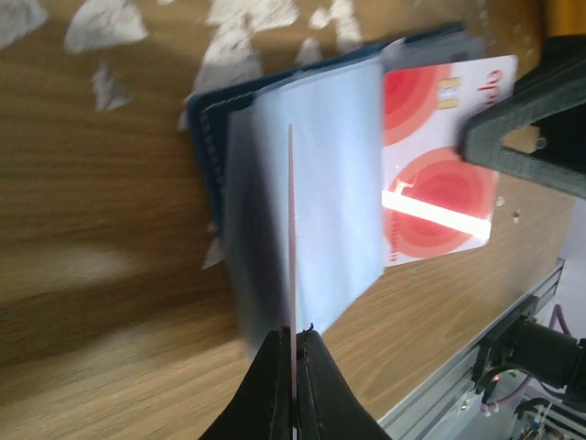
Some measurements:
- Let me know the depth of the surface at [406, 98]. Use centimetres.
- Approximately 13.5 cm.
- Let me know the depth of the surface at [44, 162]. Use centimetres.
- Approximately 7.6 cm.
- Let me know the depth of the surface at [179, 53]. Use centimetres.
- Approximately 8.9 cm.
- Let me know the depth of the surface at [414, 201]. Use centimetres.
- Approximately 15.4 cm.
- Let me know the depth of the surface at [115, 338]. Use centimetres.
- Approximately 9.7 cm.
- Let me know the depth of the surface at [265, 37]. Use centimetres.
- Approximately 10.4 cm.
